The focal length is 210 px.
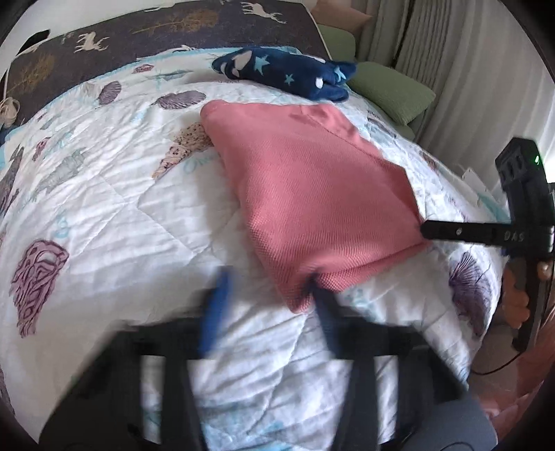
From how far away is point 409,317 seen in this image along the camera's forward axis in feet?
0.41

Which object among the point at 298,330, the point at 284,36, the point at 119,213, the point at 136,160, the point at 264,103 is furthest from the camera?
the point at 284,36

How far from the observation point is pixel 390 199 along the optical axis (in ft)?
0.58

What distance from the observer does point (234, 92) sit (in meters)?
0.38

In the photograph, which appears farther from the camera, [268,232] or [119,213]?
[119,213]

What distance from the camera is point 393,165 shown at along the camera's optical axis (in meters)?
0.21

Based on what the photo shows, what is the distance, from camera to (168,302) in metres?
0.12

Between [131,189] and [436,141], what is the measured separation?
51.95 inches

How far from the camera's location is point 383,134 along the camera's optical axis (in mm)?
376

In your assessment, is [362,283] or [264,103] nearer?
[362,283]

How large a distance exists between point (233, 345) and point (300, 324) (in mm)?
43

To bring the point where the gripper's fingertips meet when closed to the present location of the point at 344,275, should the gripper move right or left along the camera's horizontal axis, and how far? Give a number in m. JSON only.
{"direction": "right", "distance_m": 0.047}

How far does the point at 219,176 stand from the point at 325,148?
0.363ft

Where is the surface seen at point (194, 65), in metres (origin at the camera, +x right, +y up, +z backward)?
(-0.283, 0.581, -0.616)

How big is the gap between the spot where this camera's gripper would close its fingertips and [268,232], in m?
0.03

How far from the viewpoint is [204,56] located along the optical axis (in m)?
0.65

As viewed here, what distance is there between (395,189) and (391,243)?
7.7cm

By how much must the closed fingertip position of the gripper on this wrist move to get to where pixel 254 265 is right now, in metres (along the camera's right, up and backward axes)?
(-0.010, 0.003, -0.014)

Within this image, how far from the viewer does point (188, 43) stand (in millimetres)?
662

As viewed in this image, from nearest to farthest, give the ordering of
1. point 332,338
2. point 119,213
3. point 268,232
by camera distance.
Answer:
point 332,338 → point 268,232 → point 119,213

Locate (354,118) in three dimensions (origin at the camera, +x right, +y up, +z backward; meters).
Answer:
(0.179, 0.212, -0.388)

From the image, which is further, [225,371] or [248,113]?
[248,113]

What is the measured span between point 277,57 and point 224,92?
15.4 cm

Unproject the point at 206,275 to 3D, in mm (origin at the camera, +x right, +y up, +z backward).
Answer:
(-42, -38, -135)

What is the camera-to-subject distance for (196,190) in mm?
187

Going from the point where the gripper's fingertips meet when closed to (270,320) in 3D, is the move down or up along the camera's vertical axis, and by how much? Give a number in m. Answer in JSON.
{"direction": "down", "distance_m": 0.027}

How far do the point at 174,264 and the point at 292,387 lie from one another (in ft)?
0.36
